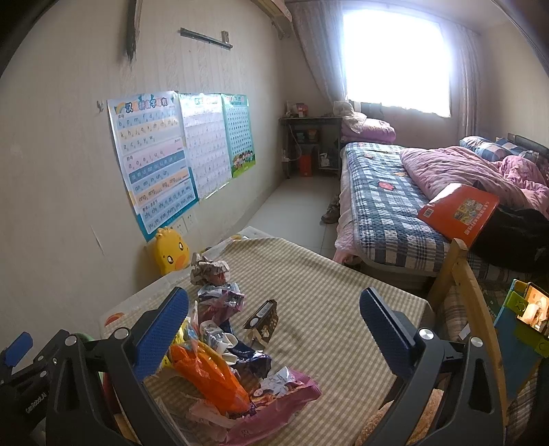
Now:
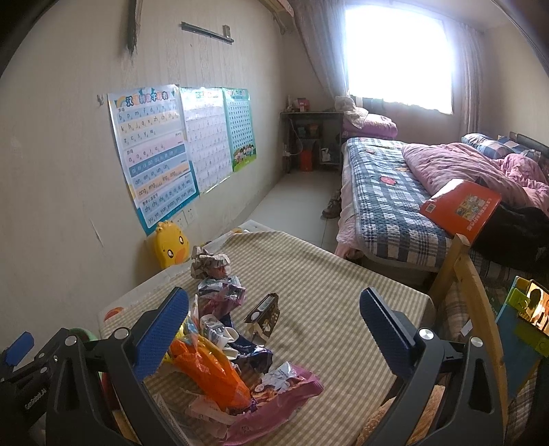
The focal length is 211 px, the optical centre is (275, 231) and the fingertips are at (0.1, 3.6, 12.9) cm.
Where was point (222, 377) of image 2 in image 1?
[221, 382]
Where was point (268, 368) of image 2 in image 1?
[266, 373]
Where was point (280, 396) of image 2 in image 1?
[278, 400]
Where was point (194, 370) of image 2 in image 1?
[194, 375]
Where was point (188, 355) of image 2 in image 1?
[188, 360]
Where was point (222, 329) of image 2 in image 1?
[222, 335]
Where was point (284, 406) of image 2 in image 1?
[282, 410]
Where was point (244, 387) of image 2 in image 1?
[243, 392]
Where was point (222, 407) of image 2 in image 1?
[221, 411]
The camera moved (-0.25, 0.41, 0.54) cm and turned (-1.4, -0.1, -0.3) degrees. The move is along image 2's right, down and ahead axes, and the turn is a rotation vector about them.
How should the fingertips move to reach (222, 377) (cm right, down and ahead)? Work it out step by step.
Same point in image 1: (221, 382)
Lens distortion: too large to triangulate
Estimated depth ≈ 17.9 cm
Right of the camera ≈ -5.7 cm
Down from the camera ≈ 15.6 cm
From the fingertips = (right, down, depth) − fingertips = (-5.7, 15.6, 17.9) − (0.1, 3.6, 12.9) = (-5.8, 12.0, 5.0) cm
Would the fingertips close on that exact spot? no
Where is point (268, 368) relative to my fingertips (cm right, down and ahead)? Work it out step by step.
Same point in image 1: (266, 373)
Lens distortion: too large to triangulate
Estimated depth ≈ 26.0 cm
Right of the camera ≈ -1.1 cm
Down from the camera ≈ 20.0 cm
From the fingertips = (right, down, depth) − fingertips = (-1.1, 20.0, 26.0) − (0.1, 3.6, 12.9) = (-1.2, 16.4, 13.1) cm
Would the fingertips close on that exact spot? no
